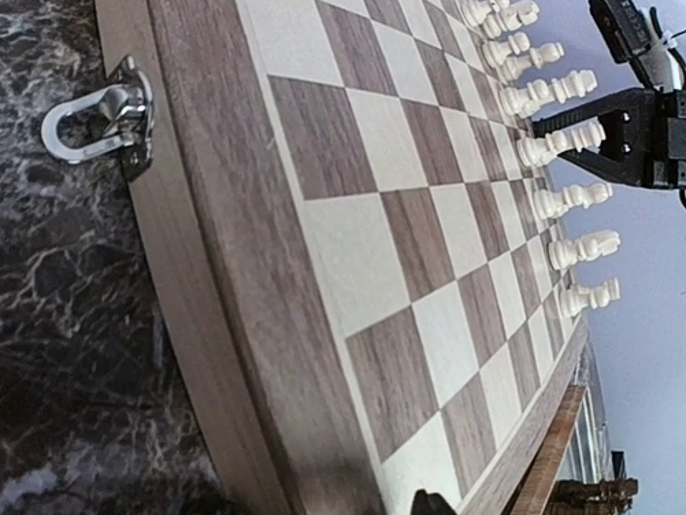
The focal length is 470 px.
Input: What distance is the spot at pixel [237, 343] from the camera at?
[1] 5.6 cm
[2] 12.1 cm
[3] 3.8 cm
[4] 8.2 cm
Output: [4] 8.2 cm
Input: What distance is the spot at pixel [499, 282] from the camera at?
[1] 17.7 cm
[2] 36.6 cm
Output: [1] 17.7 cm
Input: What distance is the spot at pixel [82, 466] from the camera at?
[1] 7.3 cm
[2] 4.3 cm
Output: [1] 7.3 cm
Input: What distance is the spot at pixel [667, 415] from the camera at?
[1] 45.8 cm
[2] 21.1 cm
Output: [1] 45.8 cm
